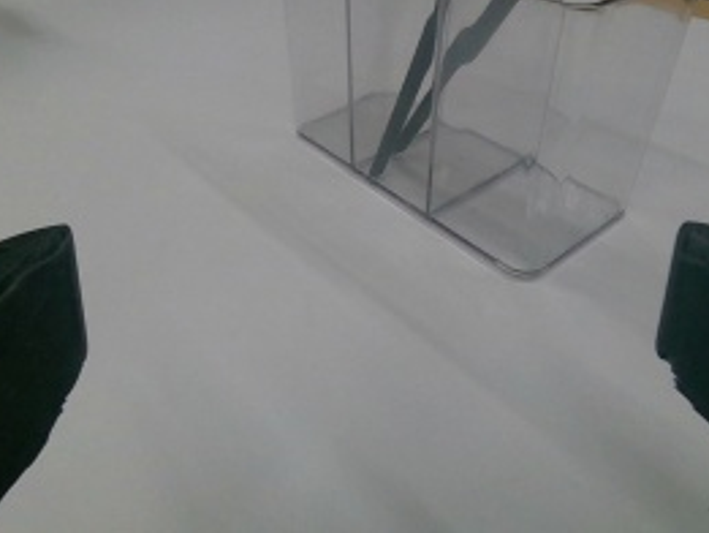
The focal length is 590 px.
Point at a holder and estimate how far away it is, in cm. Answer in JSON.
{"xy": [482, 85], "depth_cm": 16.3}
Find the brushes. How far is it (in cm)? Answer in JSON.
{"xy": [465, 47], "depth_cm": 16.2}
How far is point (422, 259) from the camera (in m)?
0.197
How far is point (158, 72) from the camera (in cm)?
32.6
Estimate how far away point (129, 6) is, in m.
0.416
